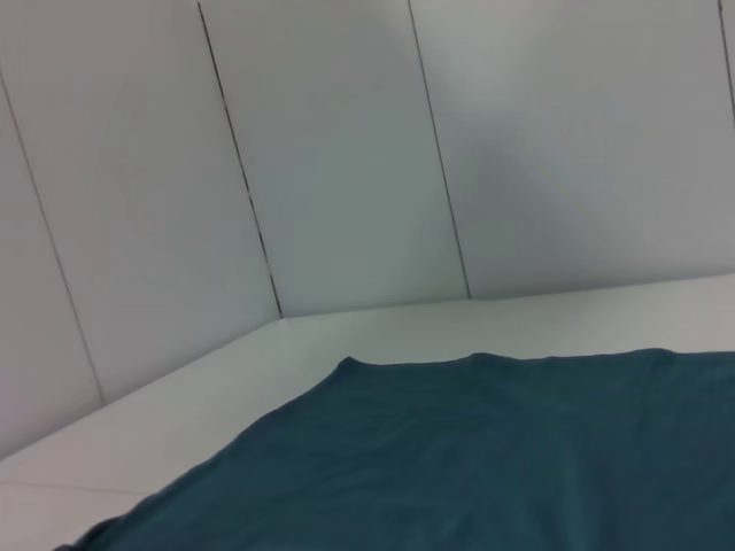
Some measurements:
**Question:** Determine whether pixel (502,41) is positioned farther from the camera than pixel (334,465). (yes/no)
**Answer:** Yes

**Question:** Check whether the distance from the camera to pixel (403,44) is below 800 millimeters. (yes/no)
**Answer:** No

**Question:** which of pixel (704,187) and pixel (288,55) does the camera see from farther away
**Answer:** Pixel (288,55)

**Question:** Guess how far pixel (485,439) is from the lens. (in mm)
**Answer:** 577 millimeters

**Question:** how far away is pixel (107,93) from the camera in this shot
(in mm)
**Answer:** 1034 millimeters

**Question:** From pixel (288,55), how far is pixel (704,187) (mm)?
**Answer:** 650 millimeters

